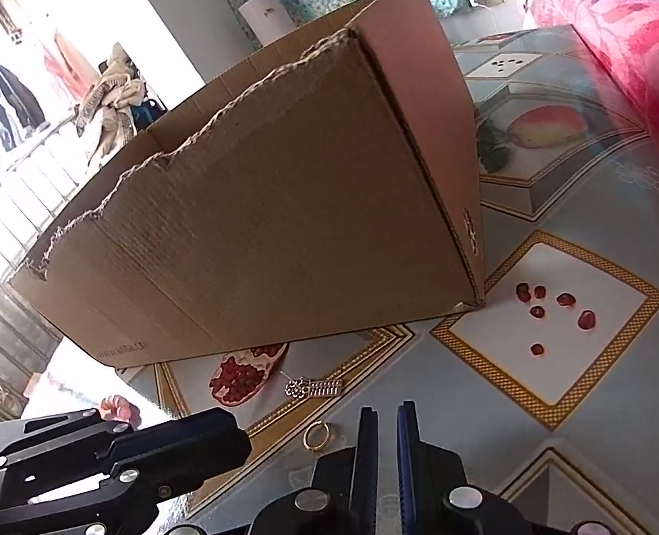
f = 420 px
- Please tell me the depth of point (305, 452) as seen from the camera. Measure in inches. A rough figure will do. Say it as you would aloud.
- Six inches.
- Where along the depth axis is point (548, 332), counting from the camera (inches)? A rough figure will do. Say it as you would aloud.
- Five inches.
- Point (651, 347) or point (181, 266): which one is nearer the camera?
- Point (651, 347).
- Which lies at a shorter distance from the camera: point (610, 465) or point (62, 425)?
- Point (610, 465).
